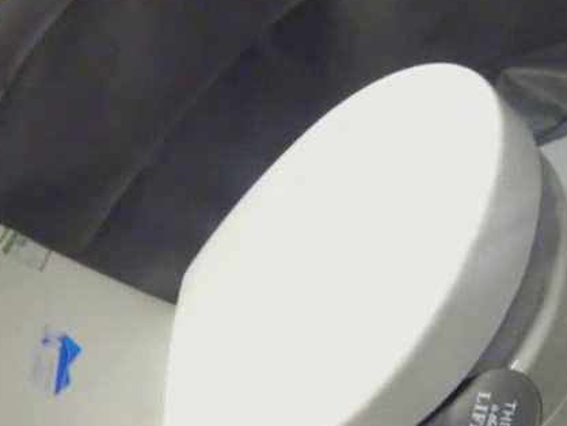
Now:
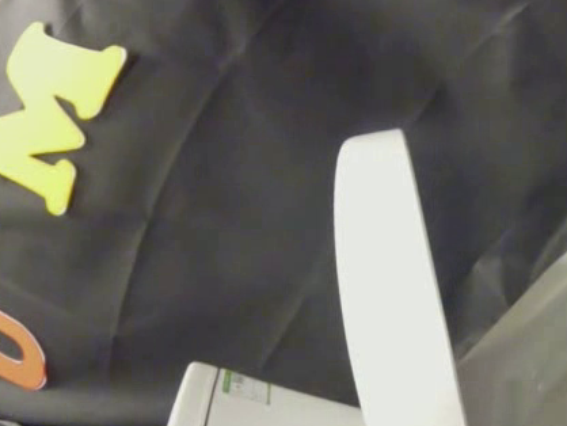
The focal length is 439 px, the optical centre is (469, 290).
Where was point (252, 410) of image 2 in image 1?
[23, 275]
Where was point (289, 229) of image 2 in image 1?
[134, 110]
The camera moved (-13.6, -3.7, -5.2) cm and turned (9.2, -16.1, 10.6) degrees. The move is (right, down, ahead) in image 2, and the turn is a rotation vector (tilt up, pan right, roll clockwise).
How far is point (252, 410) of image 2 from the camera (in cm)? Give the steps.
Same point in image 1: (23, 275)
Lens distortion: too large to triangulate
Estimated depth ~ 47.0 cm
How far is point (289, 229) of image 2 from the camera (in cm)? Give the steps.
Same point in image 1: (134, 110)
Lens distortion: too large to triangulate
Estimated depth ~ 84.6 cm
